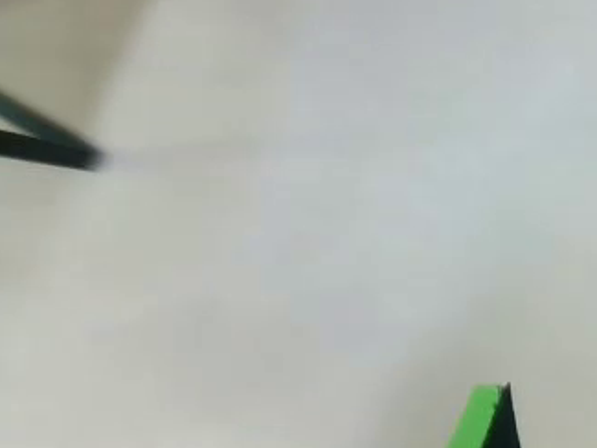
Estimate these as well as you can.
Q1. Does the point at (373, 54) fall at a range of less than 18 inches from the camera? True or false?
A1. True

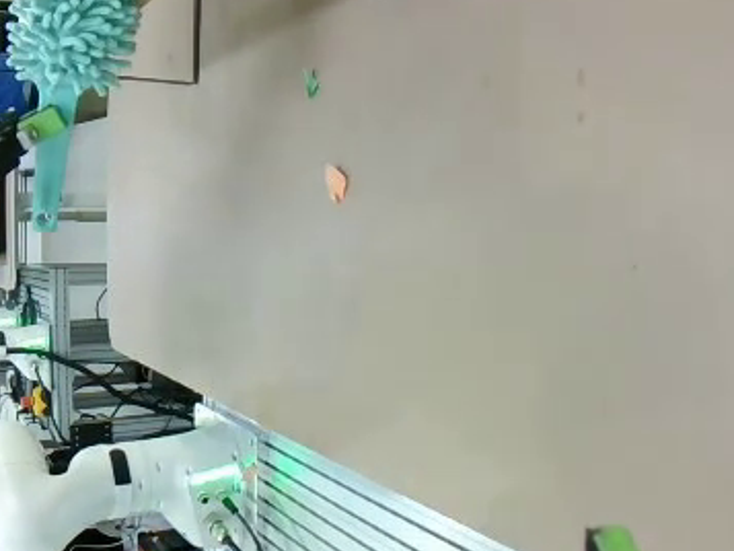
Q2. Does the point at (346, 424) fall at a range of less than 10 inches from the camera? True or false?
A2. False

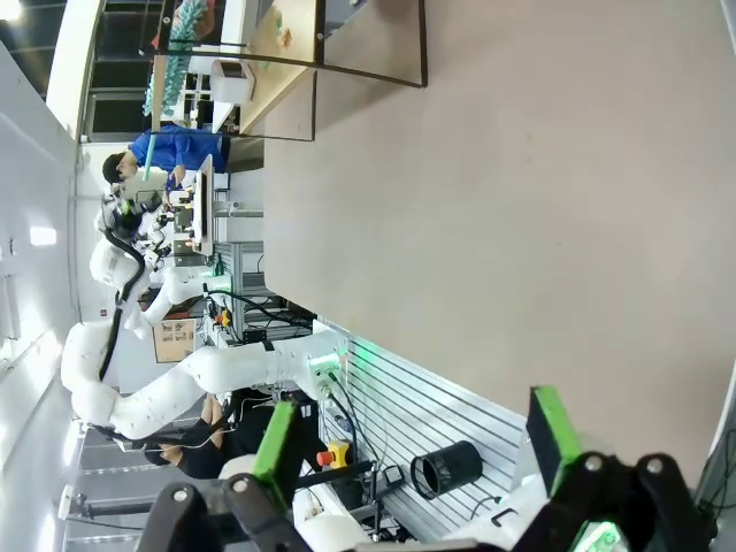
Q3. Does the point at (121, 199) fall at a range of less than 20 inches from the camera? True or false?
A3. False

